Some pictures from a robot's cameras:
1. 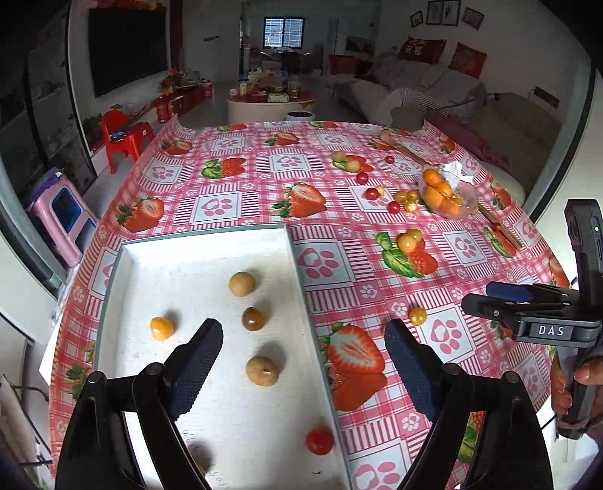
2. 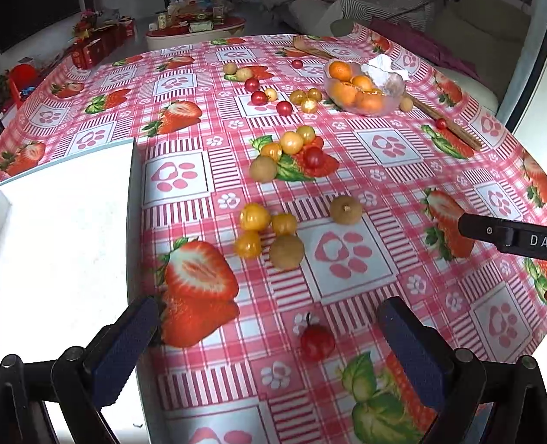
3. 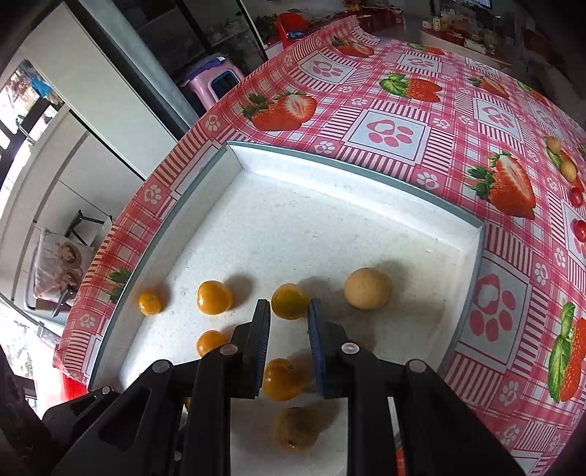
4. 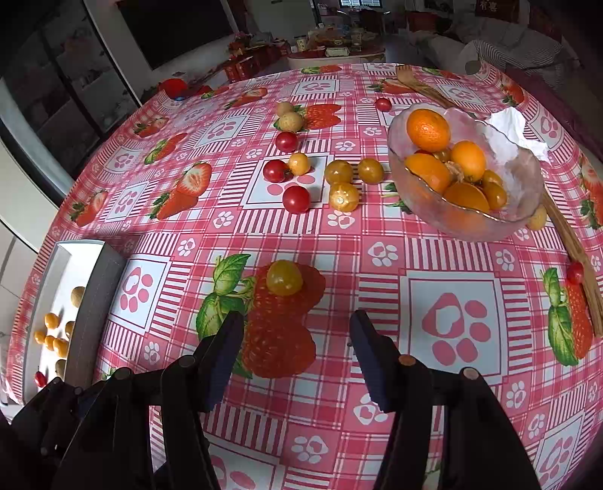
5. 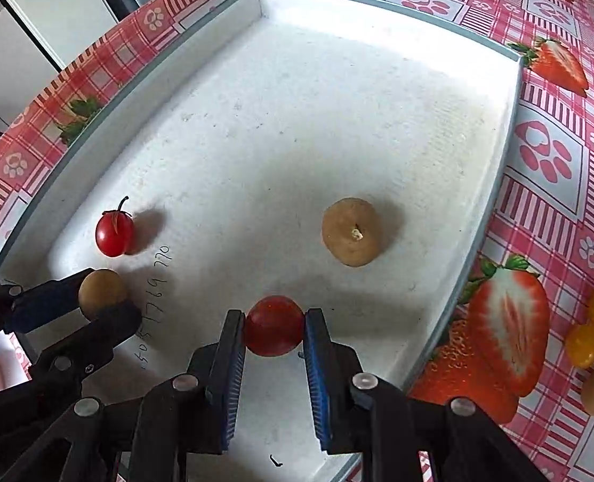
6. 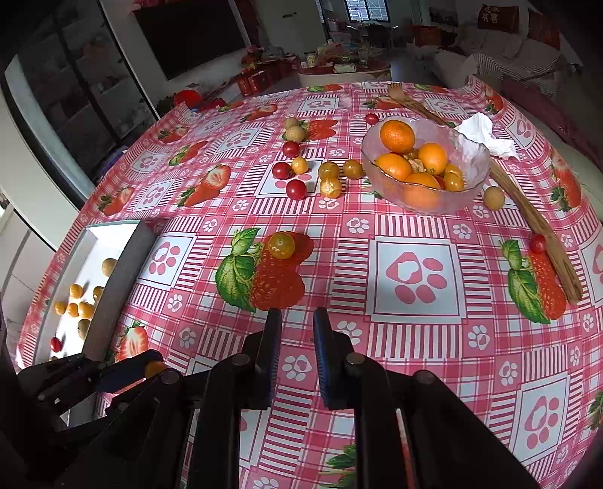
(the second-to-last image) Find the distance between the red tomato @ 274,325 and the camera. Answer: Close to 4.5 inches.
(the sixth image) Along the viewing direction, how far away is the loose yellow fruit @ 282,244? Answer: Maybe 7.2 inches.
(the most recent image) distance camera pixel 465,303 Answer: It's roughly 5.2 inches from the lens.
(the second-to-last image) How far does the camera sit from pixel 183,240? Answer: About 6.2 inches.
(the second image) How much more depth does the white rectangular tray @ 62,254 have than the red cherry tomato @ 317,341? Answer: Approximately 1.4 inches.
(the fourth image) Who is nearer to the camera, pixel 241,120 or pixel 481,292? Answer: Should be pixel 481,292.
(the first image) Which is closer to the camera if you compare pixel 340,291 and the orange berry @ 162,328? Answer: The orange berry @ 162,328 is nearer the lens.
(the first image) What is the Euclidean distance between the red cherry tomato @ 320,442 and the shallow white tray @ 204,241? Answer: That's roughly 9.2 inches.
